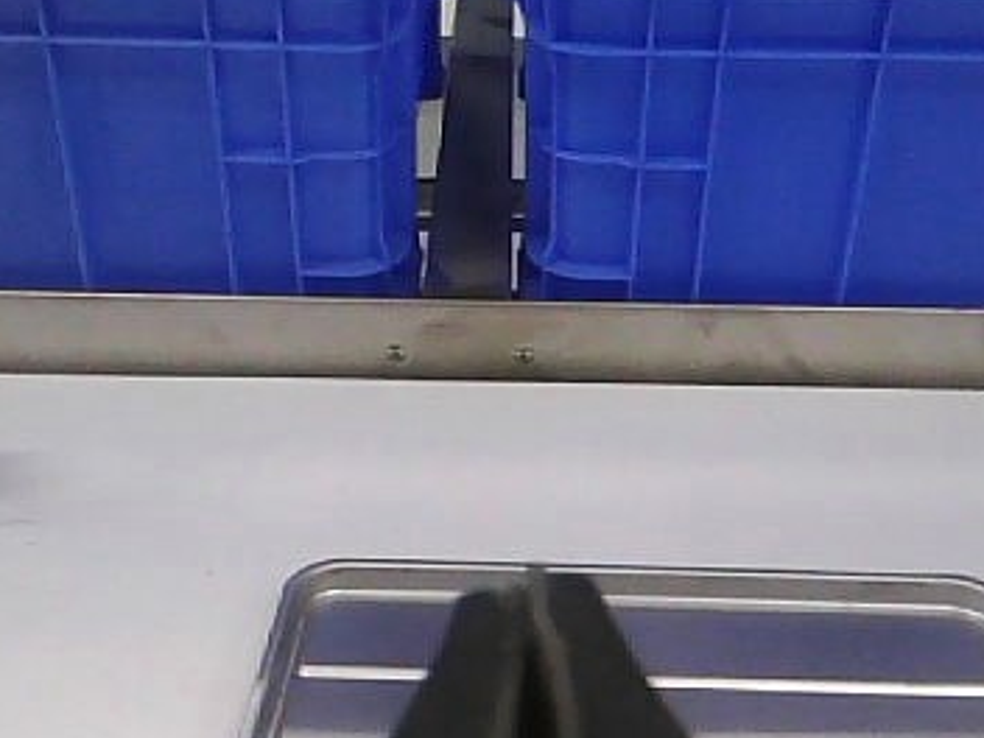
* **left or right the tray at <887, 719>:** right
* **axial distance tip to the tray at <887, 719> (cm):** 22.9
